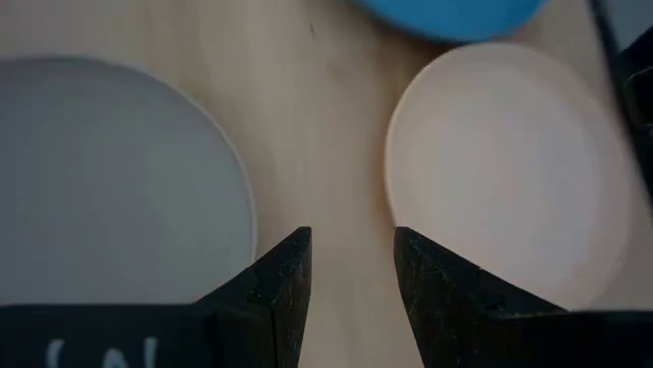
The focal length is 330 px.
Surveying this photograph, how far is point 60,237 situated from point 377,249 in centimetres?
17.4

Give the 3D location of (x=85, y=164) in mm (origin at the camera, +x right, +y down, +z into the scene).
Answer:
(-132, -13, 177)

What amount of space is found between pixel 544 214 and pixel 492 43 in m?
0.128

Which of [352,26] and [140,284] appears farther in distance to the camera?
[352,26]

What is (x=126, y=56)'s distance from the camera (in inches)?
7.52

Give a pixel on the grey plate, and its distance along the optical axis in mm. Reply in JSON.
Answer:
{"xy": [112, 184], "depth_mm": 178}

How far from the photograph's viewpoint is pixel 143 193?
18.1 centimetres

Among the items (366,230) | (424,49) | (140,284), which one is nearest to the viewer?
(140,284)

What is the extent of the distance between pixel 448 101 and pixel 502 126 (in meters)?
0.047

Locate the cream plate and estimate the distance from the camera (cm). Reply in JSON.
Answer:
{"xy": [501, 175], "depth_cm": 23.4}

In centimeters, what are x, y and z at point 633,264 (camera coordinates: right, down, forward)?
(23.4, 5.9, 25.2)

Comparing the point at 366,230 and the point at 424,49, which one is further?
the point at 424,49

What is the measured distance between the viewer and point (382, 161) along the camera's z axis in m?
0.218

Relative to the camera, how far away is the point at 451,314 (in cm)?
7.0

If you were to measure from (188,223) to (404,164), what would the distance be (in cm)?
13.6

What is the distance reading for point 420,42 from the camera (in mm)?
239

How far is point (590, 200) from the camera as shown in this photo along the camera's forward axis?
0.249m

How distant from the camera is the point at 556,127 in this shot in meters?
0.249

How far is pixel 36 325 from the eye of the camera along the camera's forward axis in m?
0.034
